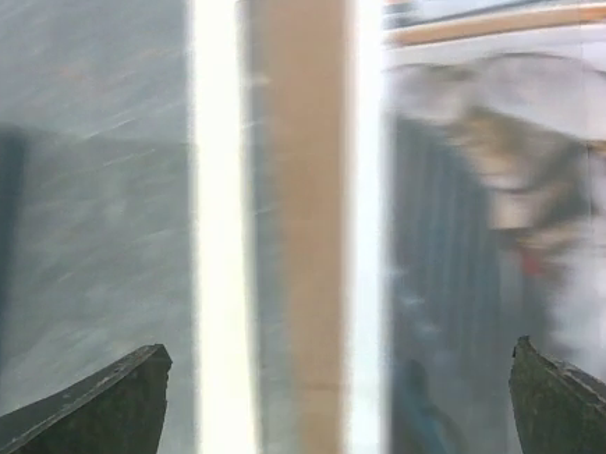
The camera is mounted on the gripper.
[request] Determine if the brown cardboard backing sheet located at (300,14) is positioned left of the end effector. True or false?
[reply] true
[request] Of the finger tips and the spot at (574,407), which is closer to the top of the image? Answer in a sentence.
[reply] The finger tips are closer to the top edge than the spot at (574,407).
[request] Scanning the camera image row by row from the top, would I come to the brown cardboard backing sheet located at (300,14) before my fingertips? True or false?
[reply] True.
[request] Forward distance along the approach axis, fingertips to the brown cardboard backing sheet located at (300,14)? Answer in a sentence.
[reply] Moving straight along its axis, the tool tip reaches the level of the brown cardboard backing sheet located at (300,14) after 188 mm.
